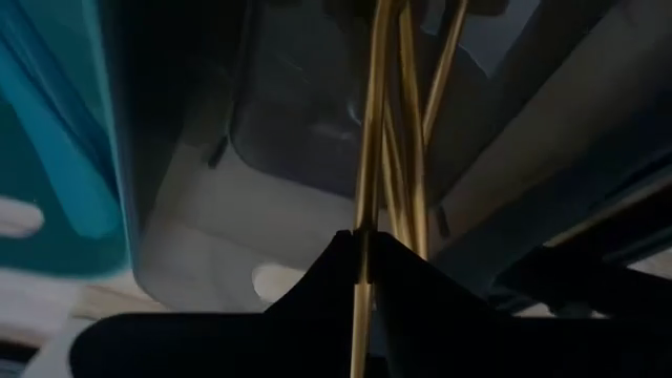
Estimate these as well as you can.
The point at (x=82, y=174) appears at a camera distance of 129 mm.
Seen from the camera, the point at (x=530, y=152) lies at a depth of 172 mm.
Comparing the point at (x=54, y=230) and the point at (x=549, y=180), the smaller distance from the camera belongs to the point at (x=54, y=230).
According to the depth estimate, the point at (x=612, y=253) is 195 mm from the camera.
